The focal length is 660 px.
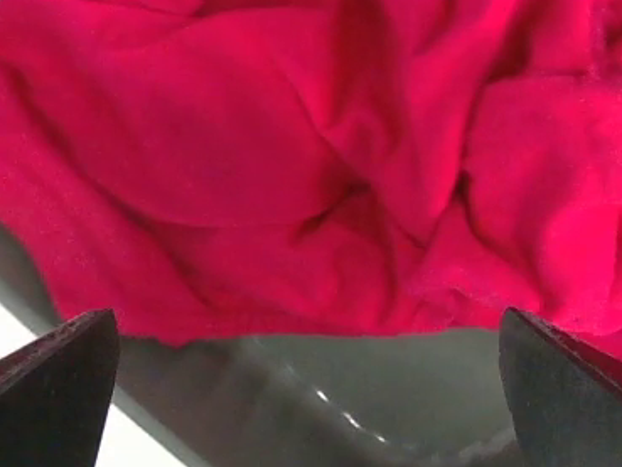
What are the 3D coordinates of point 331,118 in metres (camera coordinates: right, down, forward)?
(0.007, -0.037, 0.216)

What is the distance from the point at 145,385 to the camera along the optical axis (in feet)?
0.79

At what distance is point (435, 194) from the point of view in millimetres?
188

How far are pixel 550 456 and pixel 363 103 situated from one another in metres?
0.13

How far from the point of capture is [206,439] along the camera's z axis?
245 millimetres

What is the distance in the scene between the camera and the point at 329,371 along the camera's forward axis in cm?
28.1

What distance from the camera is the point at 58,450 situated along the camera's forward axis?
0.11 meters

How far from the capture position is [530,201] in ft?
0.55

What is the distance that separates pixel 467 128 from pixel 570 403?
0.289 ft

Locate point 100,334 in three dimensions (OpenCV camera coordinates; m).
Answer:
(-0.044, 0.021, 0.137)

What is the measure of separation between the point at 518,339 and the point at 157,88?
145 mm

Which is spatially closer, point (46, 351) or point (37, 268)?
point (46, 351)

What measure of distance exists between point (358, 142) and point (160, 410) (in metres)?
0.12

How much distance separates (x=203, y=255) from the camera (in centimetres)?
23.7

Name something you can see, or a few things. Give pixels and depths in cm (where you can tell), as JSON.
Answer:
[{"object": "red t-shirt", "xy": [388, 91]}, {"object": "bin", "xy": [322, 430], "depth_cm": 28.2}]

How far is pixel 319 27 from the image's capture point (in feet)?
0.69

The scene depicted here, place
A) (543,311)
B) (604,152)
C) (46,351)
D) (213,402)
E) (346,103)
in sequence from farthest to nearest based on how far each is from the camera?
(213,402), (346,103), (543,311), (604,152), (46,351)

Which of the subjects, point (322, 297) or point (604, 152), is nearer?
point (604, 152)
